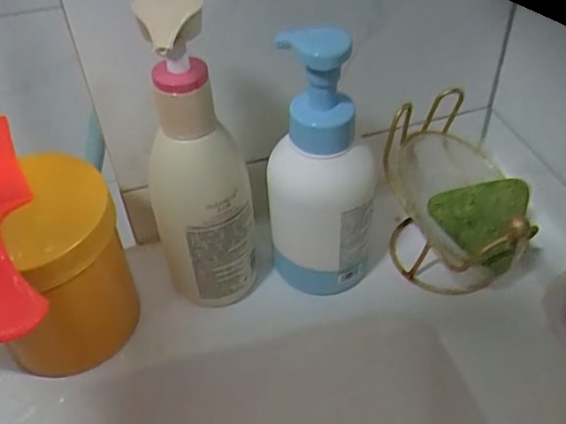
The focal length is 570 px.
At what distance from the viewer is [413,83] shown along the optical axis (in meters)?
0.571

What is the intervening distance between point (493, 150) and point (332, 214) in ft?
0.740

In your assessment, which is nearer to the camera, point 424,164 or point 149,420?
point 149,420

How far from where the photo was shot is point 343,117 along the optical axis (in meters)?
0.383

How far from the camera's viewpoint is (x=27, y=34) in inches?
29.95

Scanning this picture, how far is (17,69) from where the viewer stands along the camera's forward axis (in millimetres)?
830

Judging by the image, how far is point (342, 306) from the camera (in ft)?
1.533

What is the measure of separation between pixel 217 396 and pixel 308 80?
0.249 meters

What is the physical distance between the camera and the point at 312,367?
1.482ft

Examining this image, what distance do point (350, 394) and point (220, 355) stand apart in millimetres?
111

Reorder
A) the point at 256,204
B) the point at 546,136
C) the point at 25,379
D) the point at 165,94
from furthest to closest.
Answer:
the point at 256,204 > the point at 546,136 > the point at 25,379 > the point at 165,94

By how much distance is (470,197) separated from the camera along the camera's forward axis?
448mm

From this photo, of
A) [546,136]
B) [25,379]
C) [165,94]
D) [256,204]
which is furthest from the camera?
[256,204]

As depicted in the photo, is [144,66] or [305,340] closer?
[144,66]

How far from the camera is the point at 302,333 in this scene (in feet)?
1.473

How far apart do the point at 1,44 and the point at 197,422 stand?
0.630 m

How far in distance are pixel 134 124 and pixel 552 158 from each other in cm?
33.9

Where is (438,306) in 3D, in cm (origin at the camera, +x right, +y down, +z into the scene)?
(12.3, 7.5, 45.3)

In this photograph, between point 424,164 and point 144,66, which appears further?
point 424,164

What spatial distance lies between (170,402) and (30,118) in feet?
2.090

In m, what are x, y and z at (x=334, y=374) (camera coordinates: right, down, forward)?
(0.041, 0.130, 0.457)

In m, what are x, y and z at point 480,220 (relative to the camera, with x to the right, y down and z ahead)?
(0.151, 0.006, 0.437)

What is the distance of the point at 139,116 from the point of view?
1.423 ft
